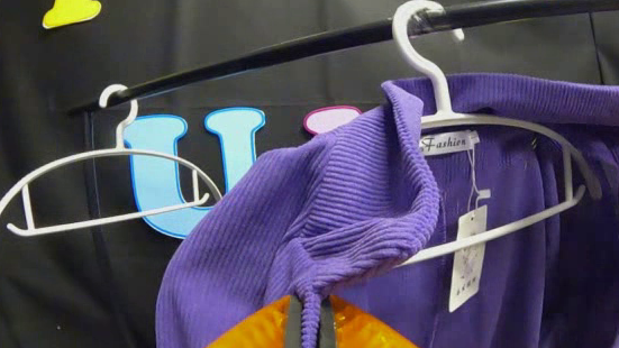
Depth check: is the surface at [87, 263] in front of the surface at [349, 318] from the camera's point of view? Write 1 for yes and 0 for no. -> 0
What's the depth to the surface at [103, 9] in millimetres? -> About 685 mm
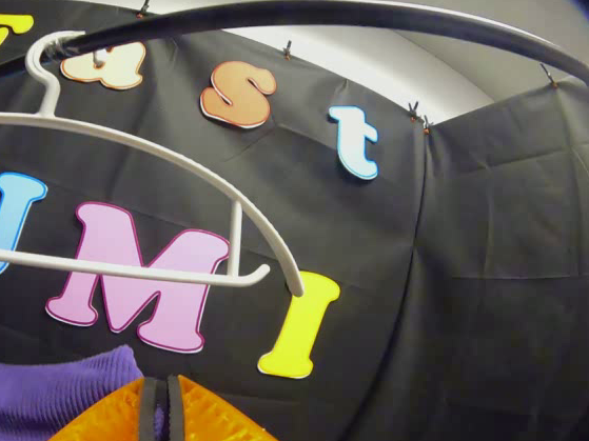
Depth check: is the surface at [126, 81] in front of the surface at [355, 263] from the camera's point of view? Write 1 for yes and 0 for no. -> 1
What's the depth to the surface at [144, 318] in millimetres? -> About 599 mm
